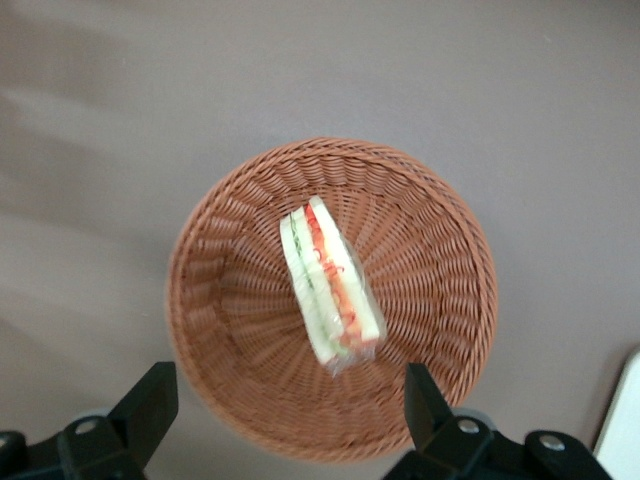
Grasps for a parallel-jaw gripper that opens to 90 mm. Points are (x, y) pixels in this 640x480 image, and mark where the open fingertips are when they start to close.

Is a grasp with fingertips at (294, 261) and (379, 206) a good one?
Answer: No

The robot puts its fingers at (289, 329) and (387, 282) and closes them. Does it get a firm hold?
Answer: Yes

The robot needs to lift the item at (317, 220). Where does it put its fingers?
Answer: [[290, 310], [367, 260]]

